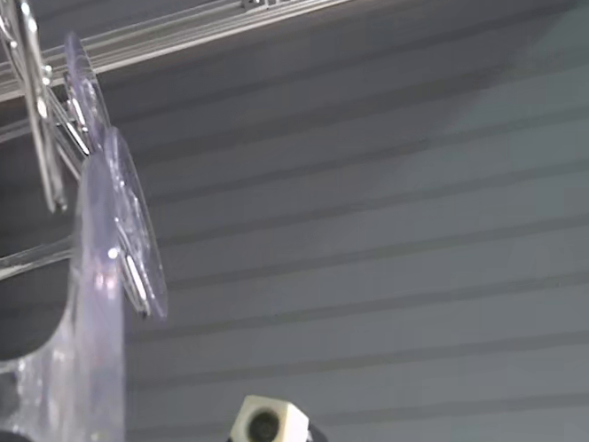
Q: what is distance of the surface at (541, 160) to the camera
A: Around 0.81 m.
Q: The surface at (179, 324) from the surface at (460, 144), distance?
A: Somewhere around 0.39 m.
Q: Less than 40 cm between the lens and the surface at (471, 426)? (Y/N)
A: N
